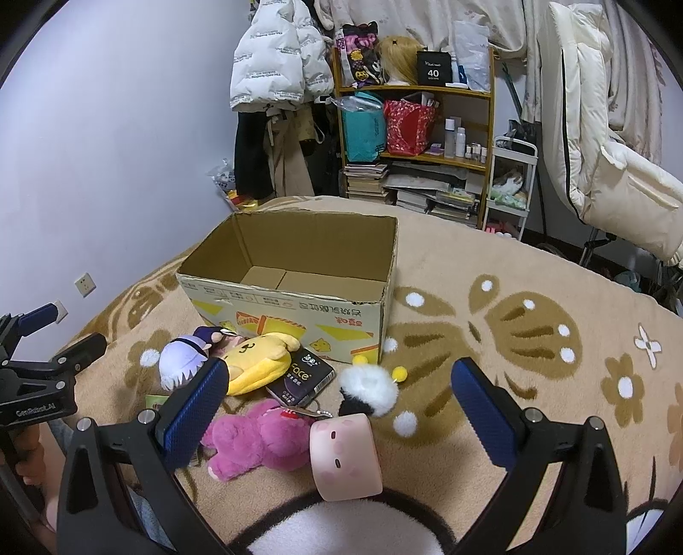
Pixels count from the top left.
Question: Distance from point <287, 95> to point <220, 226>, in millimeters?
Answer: 785 mm

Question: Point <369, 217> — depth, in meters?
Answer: 0.321 m

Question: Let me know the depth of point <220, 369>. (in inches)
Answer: 3.8 in

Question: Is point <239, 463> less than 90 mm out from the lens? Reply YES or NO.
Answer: NO

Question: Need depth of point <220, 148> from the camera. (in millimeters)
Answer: 1173 mm

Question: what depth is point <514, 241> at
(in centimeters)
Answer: 47.6 cm

